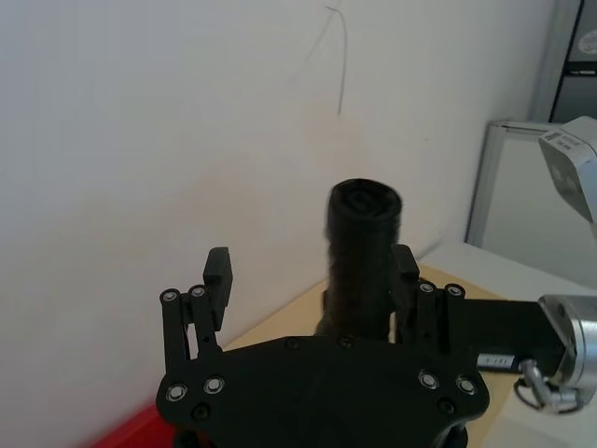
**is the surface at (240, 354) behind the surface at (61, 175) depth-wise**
No.

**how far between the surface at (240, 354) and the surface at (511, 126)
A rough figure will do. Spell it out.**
Thirty-four inches.

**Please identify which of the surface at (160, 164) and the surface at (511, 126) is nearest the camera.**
The surface at (160, 164).

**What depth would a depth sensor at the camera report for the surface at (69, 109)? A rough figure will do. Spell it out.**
Ten inches.

